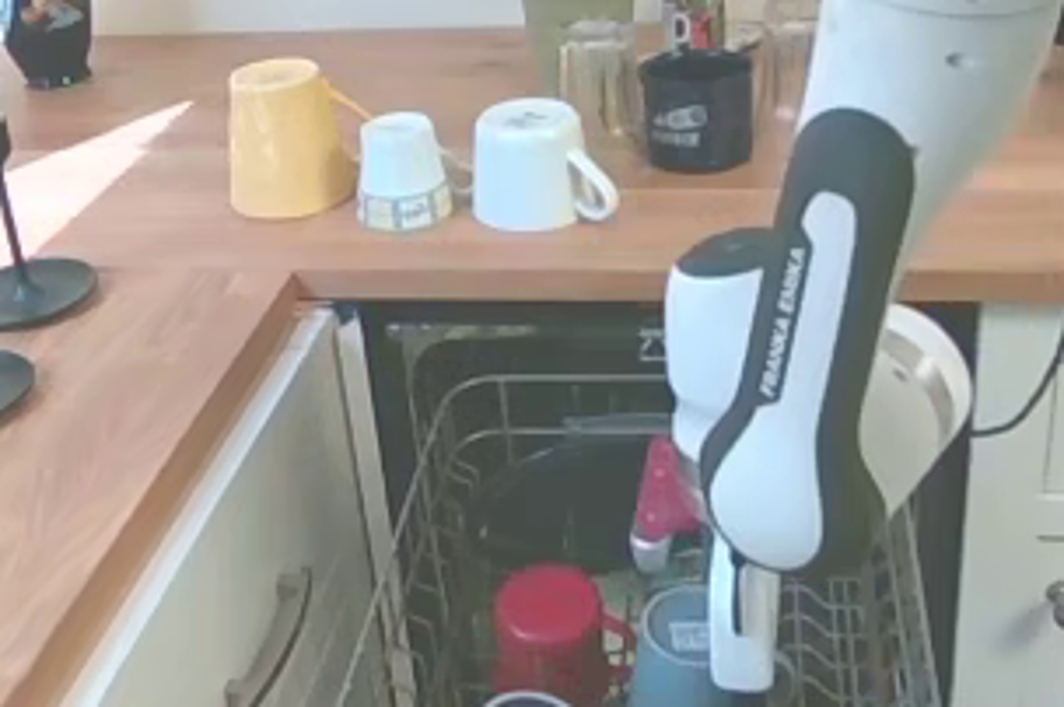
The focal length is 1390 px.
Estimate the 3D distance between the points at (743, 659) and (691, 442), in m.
0.128
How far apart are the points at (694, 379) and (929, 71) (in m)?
0.255
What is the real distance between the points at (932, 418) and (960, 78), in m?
0.205
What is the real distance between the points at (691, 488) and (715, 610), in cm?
7.5
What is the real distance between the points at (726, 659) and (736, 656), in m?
0.007
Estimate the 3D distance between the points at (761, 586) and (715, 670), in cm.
6.0
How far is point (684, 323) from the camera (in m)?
0.798
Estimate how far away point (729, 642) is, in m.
0.811
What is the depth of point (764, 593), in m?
0.808
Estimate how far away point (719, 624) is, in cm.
80.9
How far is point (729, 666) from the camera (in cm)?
81.6
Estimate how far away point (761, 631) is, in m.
0.805
